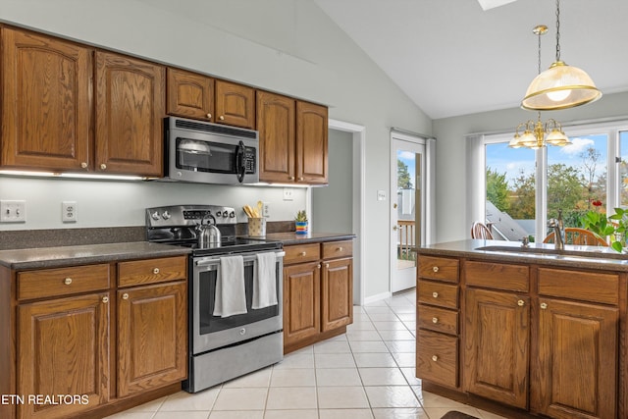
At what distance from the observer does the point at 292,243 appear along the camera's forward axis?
3.23m

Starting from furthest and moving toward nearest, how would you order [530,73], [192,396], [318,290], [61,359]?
1. [530,73]
2. [318,290]
3. [192,396]
4. [61,359]

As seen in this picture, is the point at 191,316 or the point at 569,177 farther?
the point at 569,177

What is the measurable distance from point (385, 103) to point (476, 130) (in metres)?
1.42

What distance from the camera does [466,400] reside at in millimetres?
2432

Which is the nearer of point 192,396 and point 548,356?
point 548,356

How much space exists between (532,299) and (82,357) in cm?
236

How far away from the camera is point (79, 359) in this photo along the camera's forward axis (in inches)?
83.4

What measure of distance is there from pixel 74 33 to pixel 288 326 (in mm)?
2407

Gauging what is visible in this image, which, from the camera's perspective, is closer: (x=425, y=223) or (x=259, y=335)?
(x=259, y=335)

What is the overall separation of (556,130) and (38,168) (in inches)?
158

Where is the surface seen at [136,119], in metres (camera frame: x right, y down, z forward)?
(-1.13, -0.58, 2.62)

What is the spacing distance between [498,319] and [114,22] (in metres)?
2.82

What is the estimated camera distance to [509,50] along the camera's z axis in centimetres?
423

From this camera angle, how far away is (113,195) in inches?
110

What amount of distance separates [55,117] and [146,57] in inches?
26.7

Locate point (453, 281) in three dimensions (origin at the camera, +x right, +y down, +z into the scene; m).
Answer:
(0.83, 0.43, 2.44)

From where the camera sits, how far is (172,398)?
8.27 ft

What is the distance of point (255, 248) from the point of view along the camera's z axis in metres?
2.88

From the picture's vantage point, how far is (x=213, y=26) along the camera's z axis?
10.8 ft

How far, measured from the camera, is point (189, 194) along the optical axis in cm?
321

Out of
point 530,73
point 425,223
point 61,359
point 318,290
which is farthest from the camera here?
point 425,223

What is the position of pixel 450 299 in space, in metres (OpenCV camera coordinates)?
(0.82, 0.54, 2.45)
